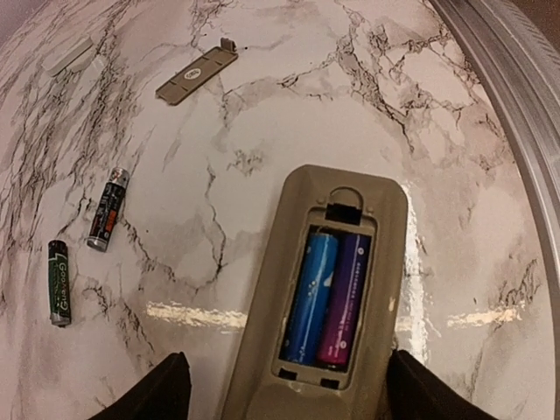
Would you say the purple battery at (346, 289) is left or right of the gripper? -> Right.
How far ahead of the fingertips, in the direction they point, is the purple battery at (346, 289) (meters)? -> About 0.009 m.
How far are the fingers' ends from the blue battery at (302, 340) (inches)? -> About 0.7 in.
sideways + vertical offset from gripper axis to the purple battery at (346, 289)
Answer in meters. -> Right 0.018 m / up 0.029 m.
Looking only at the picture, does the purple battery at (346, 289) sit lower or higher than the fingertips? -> Higher.
